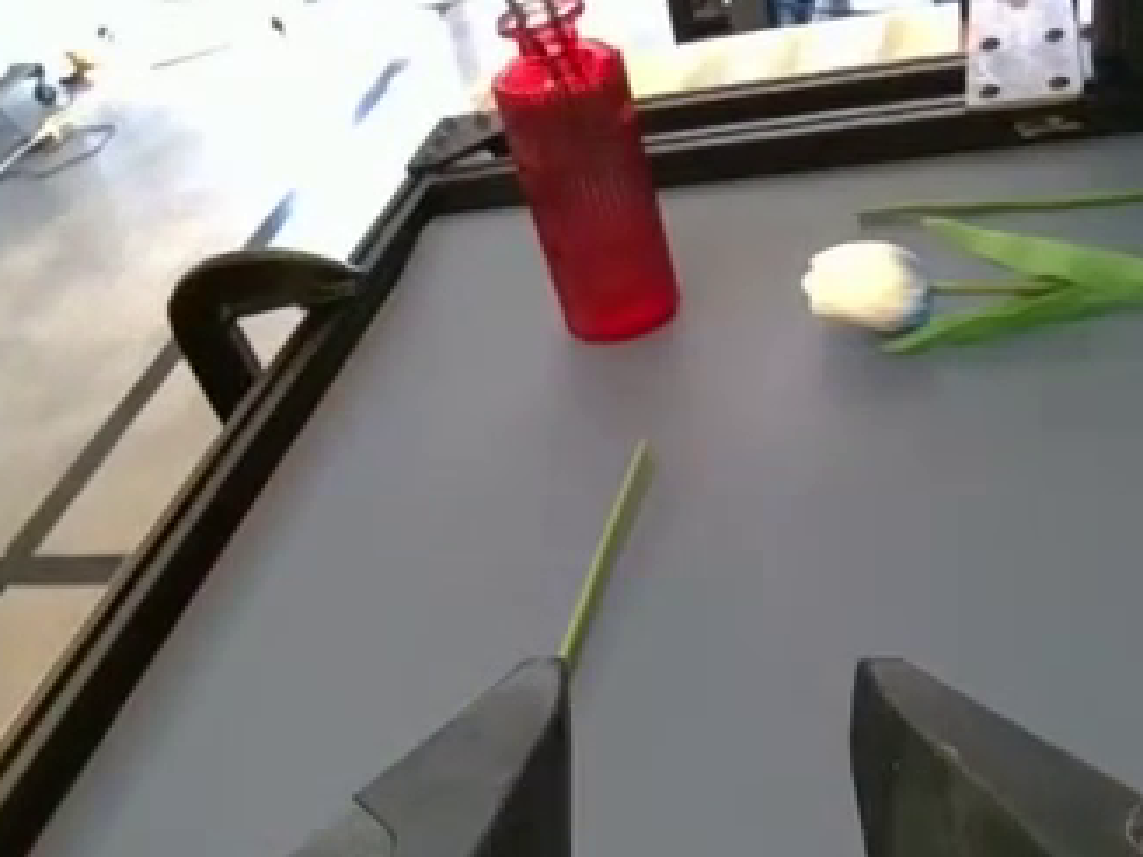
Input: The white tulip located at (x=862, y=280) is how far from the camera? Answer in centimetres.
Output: 42.8 cm.
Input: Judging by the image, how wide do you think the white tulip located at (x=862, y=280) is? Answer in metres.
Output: 0.045 m.
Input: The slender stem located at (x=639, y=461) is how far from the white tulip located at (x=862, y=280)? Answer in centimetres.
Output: 11.0 cm.
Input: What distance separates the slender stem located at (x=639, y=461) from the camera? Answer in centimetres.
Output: 42.1 cm.
